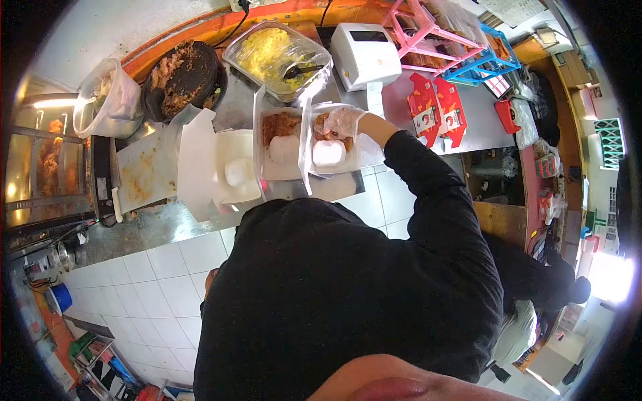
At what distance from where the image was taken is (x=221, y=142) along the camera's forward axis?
1.620 feet

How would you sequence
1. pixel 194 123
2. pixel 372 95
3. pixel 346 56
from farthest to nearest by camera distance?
pixel 372 95, pixel 346 56, pixel 194 123

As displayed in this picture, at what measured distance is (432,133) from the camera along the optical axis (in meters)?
0.579

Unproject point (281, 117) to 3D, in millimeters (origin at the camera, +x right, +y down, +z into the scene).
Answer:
(-98, -230, 500)

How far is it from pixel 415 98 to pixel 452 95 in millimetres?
149

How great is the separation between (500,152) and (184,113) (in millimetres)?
1938

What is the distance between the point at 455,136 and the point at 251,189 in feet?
2.387

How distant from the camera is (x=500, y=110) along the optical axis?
76.4 cm

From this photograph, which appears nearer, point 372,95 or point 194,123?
point 194,123

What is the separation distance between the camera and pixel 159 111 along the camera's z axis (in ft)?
1.449

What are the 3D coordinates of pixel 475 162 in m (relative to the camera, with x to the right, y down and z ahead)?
(1.315, -0.357, 1.328)

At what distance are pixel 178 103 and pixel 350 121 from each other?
1.663 feet

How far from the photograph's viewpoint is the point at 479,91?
2.425ft

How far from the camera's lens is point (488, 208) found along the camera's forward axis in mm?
1158

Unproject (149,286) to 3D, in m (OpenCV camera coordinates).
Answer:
(-1.564, 0.753, 1.313)

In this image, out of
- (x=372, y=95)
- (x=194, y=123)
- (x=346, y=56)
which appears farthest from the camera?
(x=372, y=95)

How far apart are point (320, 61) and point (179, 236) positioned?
678 millimetres

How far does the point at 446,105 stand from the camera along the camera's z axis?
608 mm

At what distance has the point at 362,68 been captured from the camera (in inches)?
19.94

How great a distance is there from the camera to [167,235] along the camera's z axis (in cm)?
53.2

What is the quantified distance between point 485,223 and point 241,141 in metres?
1.634

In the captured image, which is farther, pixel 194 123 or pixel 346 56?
pixel 346 56
